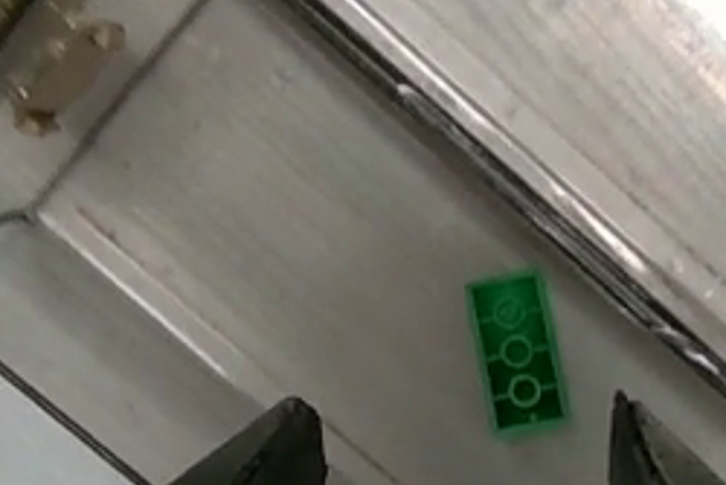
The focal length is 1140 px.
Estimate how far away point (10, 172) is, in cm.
21.7
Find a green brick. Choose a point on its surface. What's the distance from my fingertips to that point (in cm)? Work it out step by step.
Where the fingertips would meet: at (463, 428), depth ≈ 14.9 cm
Green brick: at (521, 364), depth ≈ 23.3 cm
Forward = object depth - fingertip depth = 23.3 - 14.9 = 8.4 cm
Right of the fingertips ≈ 0.8 cm
Down from the fingertips ≈ -0.4 cm
Distance = √(forward² + right² + down²) = √(8.4² + 0.8² + (-0.4)²) = 8.4 cm
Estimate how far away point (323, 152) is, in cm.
23.7
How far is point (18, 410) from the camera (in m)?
0.249
